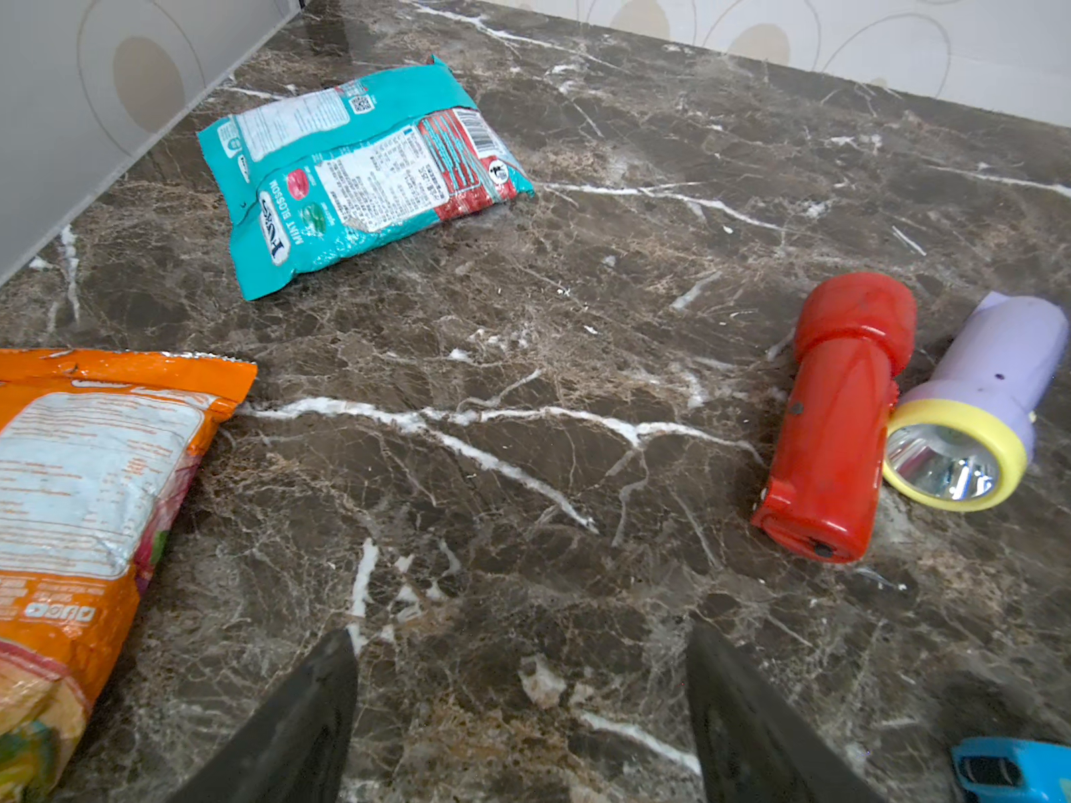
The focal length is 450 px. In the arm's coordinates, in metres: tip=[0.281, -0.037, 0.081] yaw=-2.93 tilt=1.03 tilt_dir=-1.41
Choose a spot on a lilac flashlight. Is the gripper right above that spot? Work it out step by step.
Lilac flashlight: pixel (960, 427)
Spot straight below the gripper: (501, 674)
Offset right in the picture ≈ 0.170 m
Offset up in the picture ≈ 0.075 m
Picture right, in the arm's axes = (cos(yaw), sin(yaw)) = (cos(-2.93), sin(-2.93)) = (-0.978, -0.210)
Picture up, in the arm's axes = (-sin(yaw), cos(yaw)) = (0.210, -0.978)
Move = offset right × picture right + offset up × picture up = 0.170 × (-0.978, -0.210) + 0.075 × (0.210, -0.978) = (-0.151, -0.109) m
Target = tip + move = (0.281, -0.037) + (-0.151, -0.109) = (0.130, -0.146) m
Distance to move = √((-0.151)² + (-0.109)²) = 0.186 m
Lined up (within 0.02 m)? 0.186 ≥ 0.02, so no
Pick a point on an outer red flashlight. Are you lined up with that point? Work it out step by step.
Outer red flashlight: pixel (853, 341)
Spot straight below the gripper: (501, 674)
Offset right in the picture ≈ 0.148 m
Offset up in the picture ≈ 0.117 m
Picture right, in the arm's axes = (cos(yaw), sin(yaw)) = (cos(-2.93), sin(-2.93)) = (-0.978, -0.210)
Picture up, in the arm's axes = (-sin(yaw), cos(yaw)) = (0.210, -0.978)
Move = offset right × picture right + offset up × picture up = 0.148 × (-0.978, -0.210) + 0.117 × (0.210, -0.978) = (-0.120, -0.146) m
Target = tip + move = (0.281, -0.037) + (-0.120, -0.146) = (0.161, -0.183) m
Distance to move = √((-0.120)² + (-0.146)²) = 0.189 m
Lined up (within 0.02 m)? 0.189 ≥ 0.02, so no
